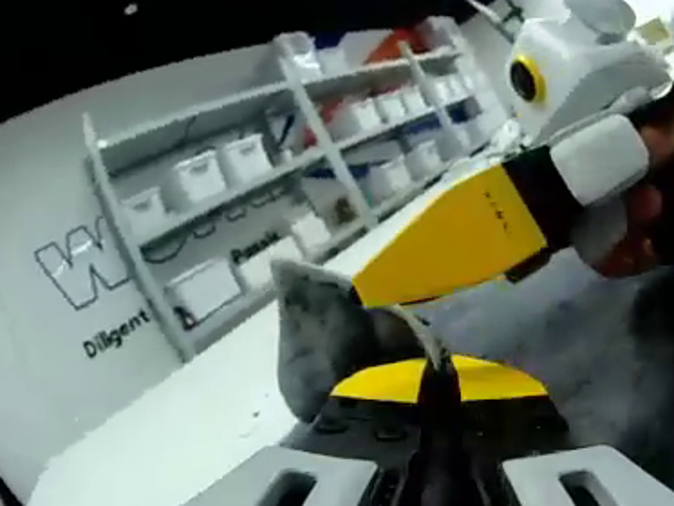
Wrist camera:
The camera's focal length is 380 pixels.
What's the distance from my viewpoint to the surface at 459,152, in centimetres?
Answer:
361.3
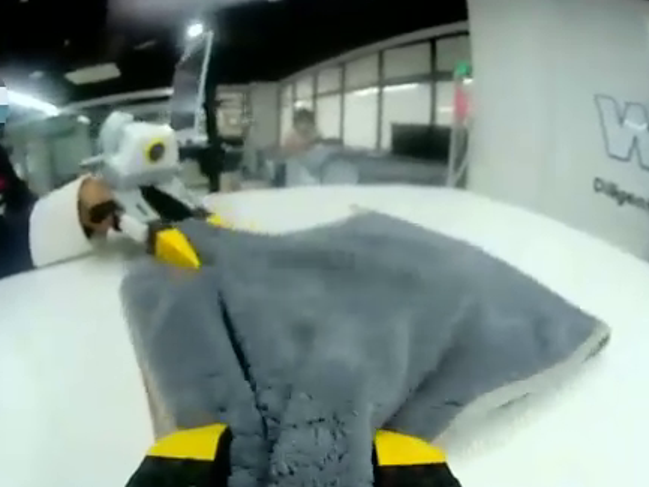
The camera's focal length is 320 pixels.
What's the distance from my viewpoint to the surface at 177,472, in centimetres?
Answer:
6.4
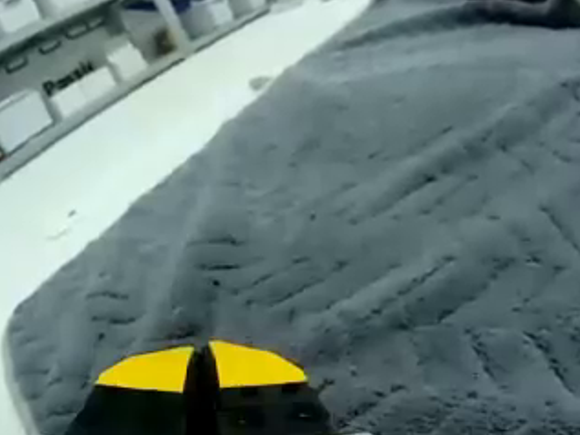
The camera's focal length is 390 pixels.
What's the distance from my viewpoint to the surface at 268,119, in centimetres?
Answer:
27.5
